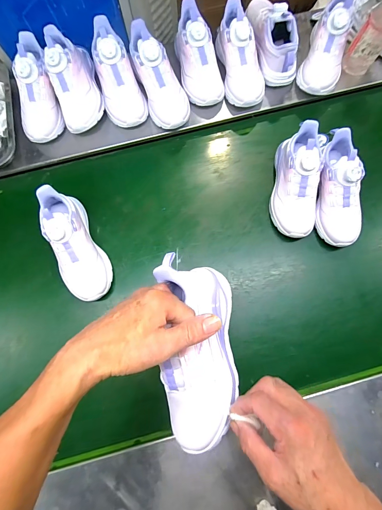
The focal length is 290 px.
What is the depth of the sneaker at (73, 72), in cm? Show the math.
Opposite edges: (50, 24), (87, 131)
Real size across the line of sight ≈ 23.1 cm
Size in pixels = √((87 - 50)² + (131 - 24)²) = 113 px
Depth = focal length × real size / size in pixels = 290 × 23.1 / 113 = 59.3 cm
